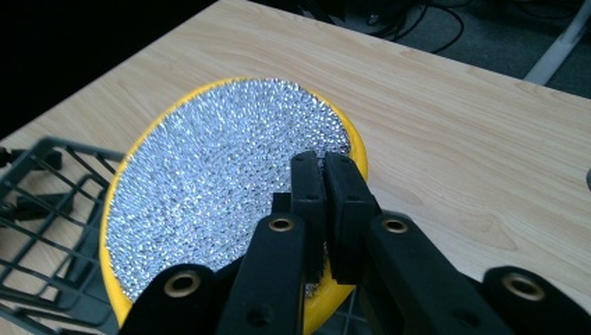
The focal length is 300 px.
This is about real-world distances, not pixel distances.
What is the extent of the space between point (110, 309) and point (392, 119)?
0.921 ft

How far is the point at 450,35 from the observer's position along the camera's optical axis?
1.36 metres

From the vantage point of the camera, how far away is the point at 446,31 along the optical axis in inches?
54.52

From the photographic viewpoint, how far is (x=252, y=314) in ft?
0.16

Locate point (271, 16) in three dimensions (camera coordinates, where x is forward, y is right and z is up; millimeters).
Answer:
(443, -35, 221)

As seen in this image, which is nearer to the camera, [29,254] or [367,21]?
[29,254]

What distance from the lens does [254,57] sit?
0.39 metres

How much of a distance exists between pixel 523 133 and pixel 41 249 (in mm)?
441

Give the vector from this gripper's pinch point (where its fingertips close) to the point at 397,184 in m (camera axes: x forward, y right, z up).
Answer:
(0.139, 0.077, -0.008)

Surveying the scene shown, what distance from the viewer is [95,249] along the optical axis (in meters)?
0.22

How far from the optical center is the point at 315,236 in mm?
80

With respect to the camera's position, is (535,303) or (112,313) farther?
(112,313)

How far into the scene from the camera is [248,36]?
41.8 centimetres

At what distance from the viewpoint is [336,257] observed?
0.08 metres

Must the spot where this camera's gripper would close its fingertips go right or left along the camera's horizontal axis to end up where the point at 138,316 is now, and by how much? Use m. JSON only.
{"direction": "left", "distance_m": 0.035}

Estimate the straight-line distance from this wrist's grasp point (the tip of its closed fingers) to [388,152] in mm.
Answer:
177

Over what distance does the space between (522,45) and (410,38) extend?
0.45 meters

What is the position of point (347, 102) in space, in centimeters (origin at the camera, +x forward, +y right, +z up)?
(31.6, 5.5, 6.7)

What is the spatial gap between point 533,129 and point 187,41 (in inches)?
16.98

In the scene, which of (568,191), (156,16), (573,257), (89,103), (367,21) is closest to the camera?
(573,257)

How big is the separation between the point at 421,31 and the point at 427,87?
4.320 ft

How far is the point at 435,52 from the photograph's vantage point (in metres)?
1.31

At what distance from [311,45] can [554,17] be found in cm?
154.3

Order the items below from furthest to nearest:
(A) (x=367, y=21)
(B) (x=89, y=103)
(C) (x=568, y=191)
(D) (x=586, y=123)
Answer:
(A) (x=367, y=21) → (B) (x=89, y=103) → (D) (x=586, y=123) → (C) (x=568, y=191)

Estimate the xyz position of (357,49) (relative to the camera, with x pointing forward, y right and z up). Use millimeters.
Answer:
(367, 76, 143)

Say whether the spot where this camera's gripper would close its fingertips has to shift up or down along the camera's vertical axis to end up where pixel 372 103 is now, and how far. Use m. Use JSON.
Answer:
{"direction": "up", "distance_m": 0.071}

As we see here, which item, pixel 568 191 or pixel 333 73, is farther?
pixel 333 73
